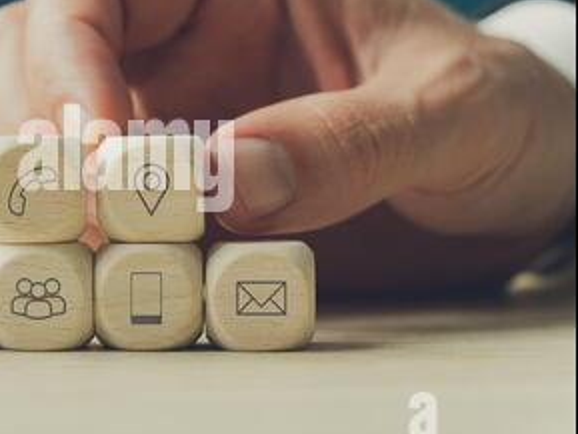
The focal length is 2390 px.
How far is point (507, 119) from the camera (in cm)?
66.7
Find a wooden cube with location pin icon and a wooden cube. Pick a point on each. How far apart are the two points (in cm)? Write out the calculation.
Wooden cube with location pin icon: at (151, 189), depth ≈ 55.1 cm
Wooden cube: at (261, 297), depth ≈ 55.7 cm
Gap in the image plane ≈ 3.6 cm
Depth gap = 55.7 − 55.1 = 0.6 cm
Distance = √(gap in the image plane² + depth gap²) = √(3.6² + 0.6²) = 3.6 cm
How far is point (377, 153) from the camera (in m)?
0.603
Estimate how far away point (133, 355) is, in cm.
55.9
